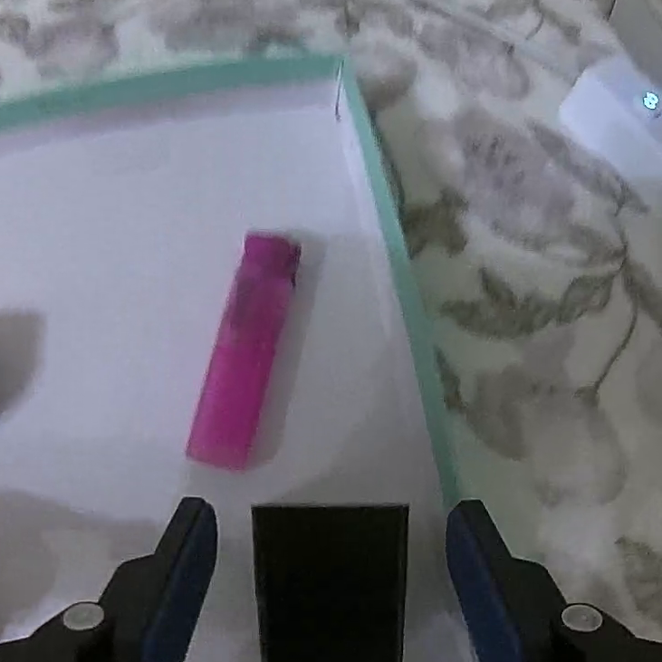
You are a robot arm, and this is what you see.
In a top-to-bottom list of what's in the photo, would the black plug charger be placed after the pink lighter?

yes

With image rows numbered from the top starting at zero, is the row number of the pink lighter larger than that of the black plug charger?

no

